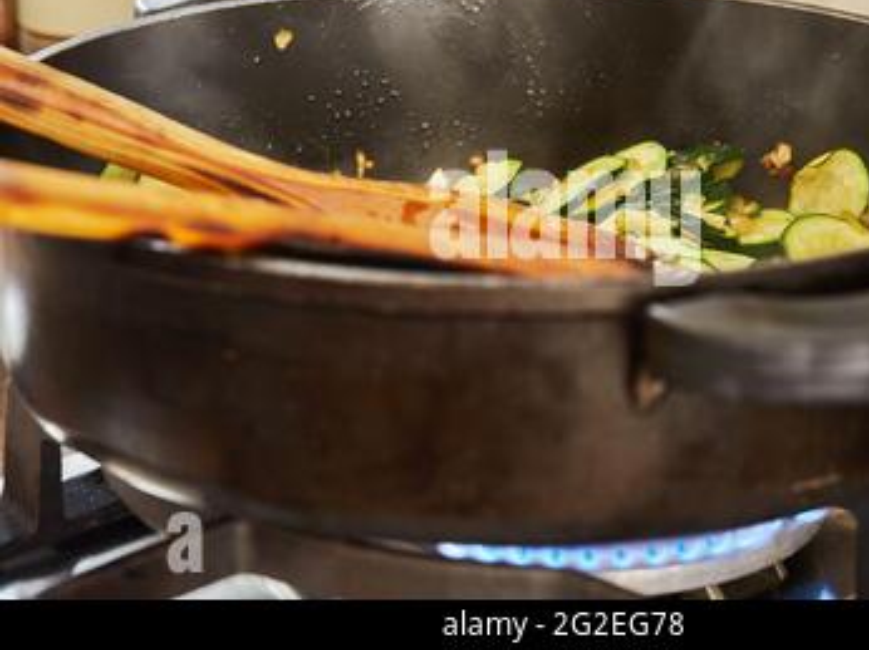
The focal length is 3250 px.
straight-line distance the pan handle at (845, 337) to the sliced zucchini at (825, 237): 10 in
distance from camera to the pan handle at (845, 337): 32 in
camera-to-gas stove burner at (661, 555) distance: 36 in
